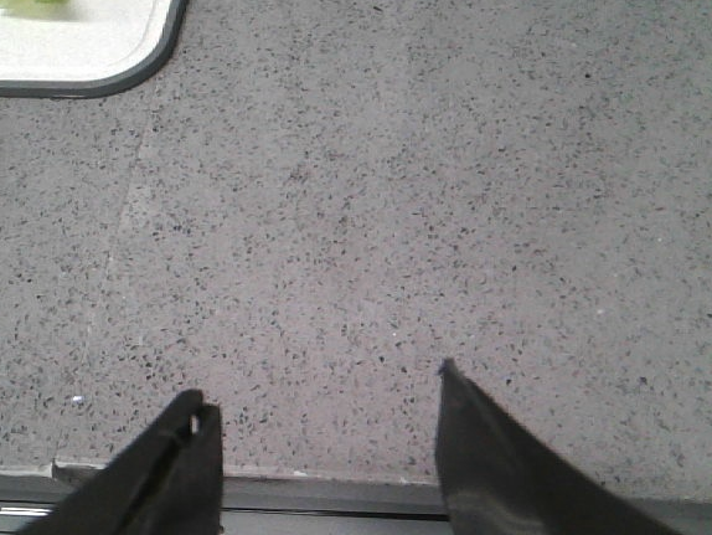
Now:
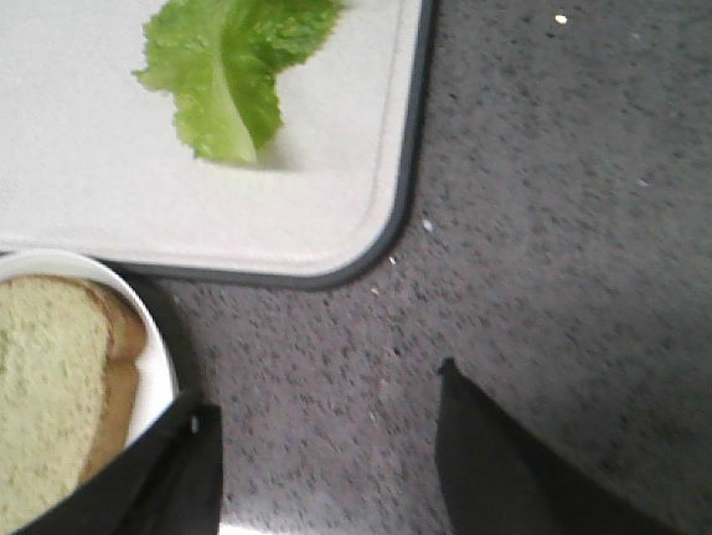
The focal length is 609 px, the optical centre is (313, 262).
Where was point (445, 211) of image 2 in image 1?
[199, 50]
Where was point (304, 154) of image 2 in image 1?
[91, 12]
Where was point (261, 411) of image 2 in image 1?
[36, 175]
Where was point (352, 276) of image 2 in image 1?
[124, 85]
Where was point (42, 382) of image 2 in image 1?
out of view
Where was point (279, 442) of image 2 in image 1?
[50, 193]
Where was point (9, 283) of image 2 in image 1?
out of view
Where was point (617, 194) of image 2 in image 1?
[313, 41]
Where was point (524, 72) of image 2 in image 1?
out of view
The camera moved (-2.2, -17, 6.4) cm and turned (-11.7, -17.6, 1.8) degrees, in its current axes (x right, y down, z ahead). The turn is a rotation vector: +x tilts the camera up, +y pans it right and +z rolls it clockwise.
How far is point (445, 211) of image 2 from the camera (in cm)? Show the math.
Match in image 1: (199, 50)
Lens distortion: small
Corrected for the turn = (199, 50) rotated by (11.7, 17.6, -1.8) degrees = (377, -98)
Parallax in y = -98 - 211 = -309 px
Pixels from centre = -98 - 262 = -360 px
Depth = (focal length * move down - pixels from centre * move ahead) / parallax = (609 * (-17) - (-360) * 6.4) / (-309) = (-10353 - (-2304)) / (-309) = -8049 / (-309) = 26.0 cm
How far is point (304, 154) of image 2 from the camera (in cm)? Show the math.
Match in image 1: (91, 12)
Lens distortion: small
Corrected for the turn = (91, 12) rotated by (11.7, 17.6, -1.8) degrees = (265, -121)
Parallax in y = -121 - 154 = -275 px
Pixels from centre = -121 - 262 = -383 px
Depth = (focal length * move down - pixels from centre * move ahead) / parallax = (609 * (-17) - (-383) * 6.4) / (-275) = (-10353 - (-2451.2)) / (-275) = -7901.8 / (-275) = 28.7 cm
